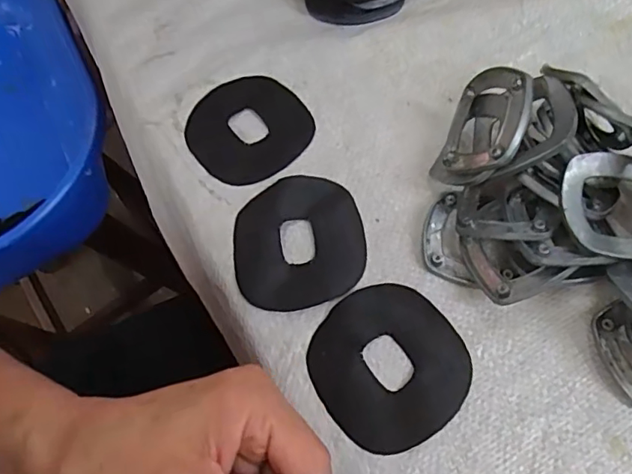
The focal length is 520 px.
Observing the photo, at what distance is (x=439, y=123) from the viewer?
332 mm

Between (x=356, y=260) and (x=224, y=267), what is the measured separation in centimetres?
7.8

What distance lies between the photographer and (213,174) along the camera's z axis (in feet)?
1.122

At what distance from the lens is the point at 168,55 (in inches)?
15.31

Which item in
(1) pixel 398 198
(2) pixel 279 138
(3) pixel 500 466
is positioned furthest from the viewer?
(2) pixel 279 138

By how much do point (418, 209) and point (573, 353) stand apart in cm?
11.8

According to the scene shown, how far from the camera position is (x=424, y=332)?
0.280m

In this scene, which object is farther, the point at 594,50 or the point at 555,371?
the point at 594,50

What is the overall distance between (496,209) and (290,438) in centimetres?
16.7

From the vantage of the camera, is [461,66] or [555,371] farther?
[461,66]

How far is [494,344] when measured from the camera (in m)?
0.272

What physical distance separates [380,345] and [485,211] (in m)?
0.096

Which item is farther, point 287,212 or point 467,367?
point 287,212

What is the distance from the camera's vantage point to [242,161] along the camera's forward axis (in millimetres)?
342

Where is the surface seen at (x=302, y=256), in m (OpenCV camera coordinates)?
(-0.006, 0.011, 0.310)

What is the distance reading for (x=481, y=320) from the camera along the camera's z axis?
0.278 meters

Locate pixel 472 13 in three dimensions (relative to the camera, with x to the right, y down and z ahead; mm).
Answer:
(113, -162, 361)

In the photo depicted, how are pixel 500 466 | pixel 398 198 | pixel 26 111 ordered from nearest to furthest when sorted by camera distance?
1. pixel 500 466
2. pixel 398 198
3. pixel 26 111

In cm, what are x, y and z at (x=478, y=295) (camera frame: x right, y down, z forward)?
(9.1, 3.3, 28.4)

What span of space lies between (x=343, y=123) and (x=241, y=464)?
216mm

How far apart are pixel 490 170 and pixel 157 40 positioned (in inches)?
10.71

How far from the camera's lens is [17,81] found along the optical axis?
786mm

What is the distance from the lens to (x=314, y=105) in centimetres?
35.8
